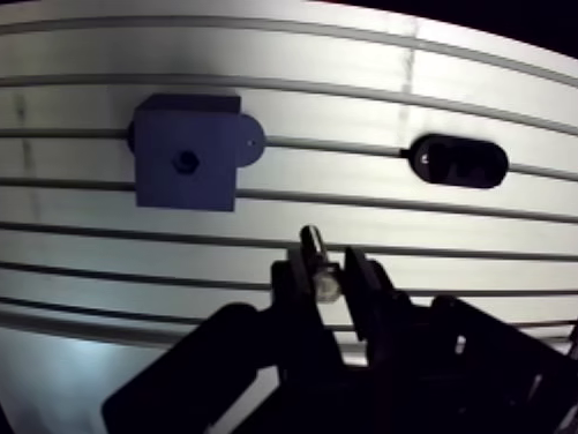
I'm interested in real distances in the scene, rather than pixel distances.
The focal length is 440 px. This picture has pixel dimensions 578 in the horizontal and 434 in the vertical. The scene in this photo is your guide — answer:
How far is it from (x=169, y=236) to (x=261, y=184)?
0.341 ft

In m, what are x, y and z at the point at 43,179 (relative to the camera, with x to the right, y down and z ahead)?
(-0.236, -0.037, 0.380)

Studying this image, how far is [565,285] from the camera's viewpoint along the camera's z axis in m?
0.480

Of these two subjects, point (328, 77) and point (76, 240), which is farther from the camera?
point (76, 240)

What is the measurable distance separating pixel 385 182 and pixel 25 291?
0.398 m

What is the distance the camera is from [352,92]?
1.214 feet

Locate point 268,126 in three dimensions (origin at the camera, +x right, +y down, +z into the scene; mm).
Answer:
(-17, -77, 372)

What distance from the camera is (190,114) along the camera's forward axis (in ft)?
0.964

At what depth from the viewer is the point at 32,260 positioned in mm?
410

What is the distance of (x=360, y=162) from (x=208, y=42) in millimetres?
168

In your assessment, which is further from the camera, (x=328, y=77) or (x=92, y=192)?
(x=92, y=192)

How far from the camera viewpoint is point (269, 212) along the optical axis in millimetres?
407

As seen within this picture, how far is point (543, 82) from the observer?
0.369m

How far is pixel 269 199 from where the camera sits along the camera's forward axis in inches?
15.87

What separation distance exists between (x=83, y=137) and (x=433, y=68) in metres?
0.317

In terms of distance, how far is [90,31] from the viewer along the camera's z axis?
0.322 meters

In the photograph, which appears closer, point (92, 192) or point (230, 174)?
point (230, 174)
